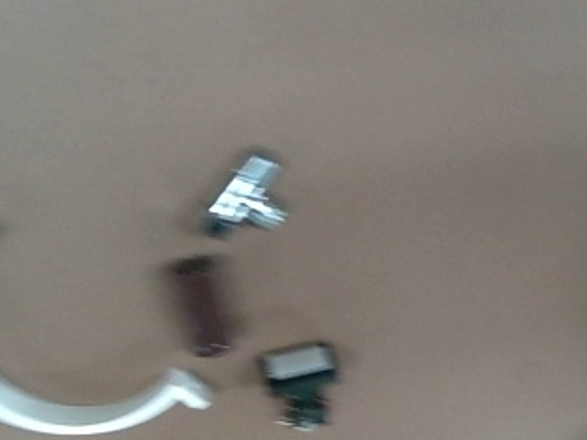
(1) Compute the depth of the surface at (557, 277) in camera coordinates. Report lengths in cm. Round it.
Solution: 53
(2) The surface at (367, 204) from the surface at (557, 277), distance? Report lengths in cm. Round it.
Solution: 16
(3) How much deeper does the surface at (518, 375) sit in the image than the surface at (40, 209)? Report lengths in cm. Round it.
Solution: 9
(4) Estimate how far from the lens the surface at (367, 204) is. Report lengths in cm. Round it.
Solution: 49
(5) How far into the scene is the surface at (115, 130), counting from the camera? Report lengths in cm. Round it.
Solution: 45
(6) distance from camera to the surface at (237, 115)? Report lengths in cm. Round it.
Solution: 46
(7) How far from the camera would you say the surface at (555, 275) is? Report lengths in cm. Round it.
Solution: 53
